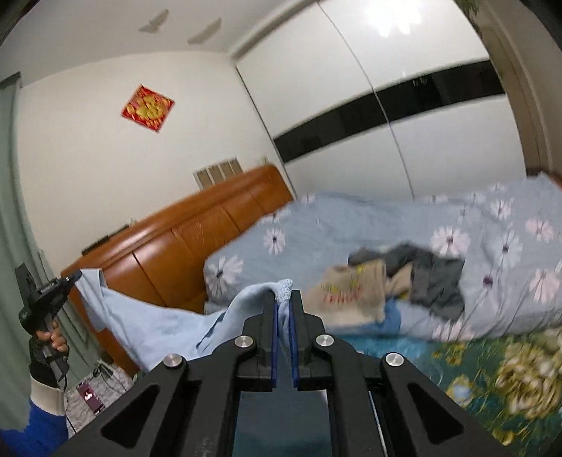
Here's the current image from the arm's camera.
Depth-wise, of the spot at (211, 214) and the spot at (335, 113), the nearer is the spot at (211, 214).
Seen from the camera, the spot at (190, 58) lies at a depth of 1.5m.
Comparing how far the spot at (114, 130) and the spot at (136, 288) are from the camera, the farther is the spot at (114, 130).
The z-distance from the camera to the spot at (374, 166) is 1.7m.
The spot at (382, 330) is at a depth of 0.6m.
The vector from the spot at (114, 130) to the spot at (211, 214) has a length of 0.9m.
